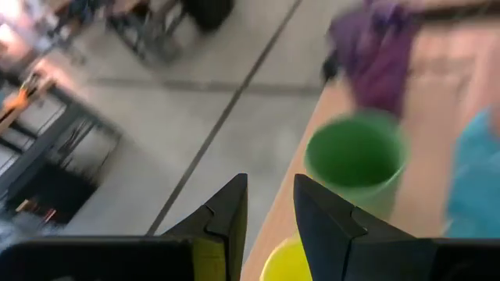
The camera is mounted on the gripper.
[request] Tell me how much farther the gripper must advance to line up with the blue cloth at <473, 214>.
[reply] 8.5 inches.
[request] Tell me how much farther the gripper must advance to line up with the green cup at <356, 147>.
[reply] 5.7 inches.
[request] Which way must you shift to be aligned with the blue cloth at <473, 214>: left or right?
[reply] Right.
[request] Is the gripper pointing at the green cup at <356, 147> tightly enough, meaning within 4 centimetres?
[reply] No.
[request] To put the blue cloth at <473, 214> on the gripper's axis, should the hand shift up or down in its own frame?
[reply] Down.
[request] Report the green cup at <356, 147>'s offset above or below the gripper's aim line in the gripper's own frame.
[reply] 1.5 inches down.
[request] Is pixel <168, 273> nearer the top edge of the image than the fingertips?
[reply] No.
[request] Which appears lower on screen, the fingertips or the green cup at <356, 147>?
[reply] The fingertips.
